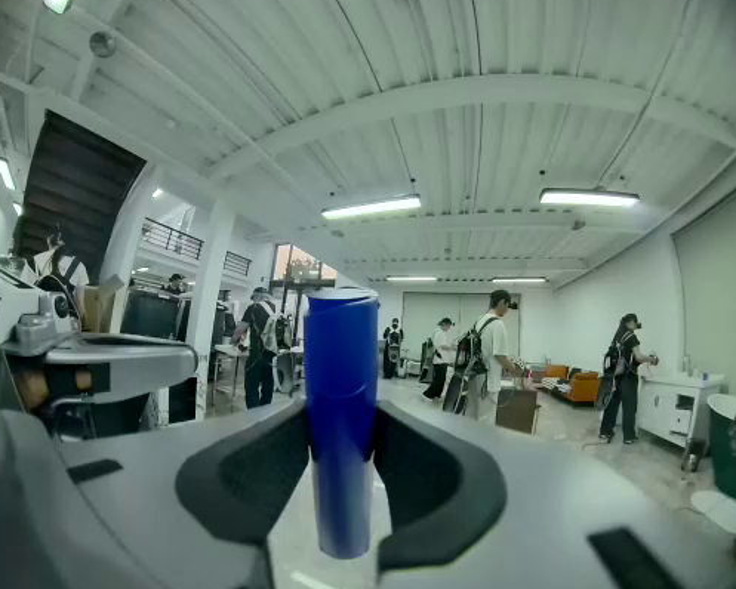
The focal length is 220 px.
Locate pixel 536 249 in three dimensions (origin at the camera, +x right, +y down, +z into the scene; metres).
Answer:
(3.361, -0.868, 3.925)

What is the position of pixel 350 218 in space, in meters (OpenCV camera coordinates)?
(-0.276, -1.247, 3.539)

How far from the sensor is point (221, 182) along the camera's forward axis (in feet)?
7.85

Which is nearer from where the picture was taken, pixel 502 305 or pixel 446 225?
pixel 502 305

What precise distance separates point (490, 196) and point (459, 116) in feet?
4.31

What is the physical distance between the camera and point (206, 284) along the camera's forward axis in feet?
7.39

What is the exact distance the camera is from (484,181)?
232.9cm

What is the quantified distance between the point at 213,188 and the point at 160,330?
1.91m

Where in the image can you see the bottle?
(341, 418)

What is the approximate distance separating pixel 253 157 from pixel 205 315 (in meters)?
1.87

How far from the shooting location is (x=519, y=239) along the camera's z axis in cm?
363.3

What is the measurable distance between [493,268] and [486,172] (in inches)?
117.71

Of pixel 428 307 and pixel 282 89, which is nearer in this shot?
pixel 282 89

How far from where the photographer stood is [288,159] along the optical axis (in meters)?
2.17

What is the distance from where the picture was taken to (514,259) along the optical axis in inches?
177.79

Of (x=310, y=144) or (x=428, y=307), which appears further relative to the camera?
(x=428, y=307)

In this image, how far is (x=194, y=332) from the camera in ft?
6.99

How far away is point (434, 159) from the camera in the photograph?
82.80 inches
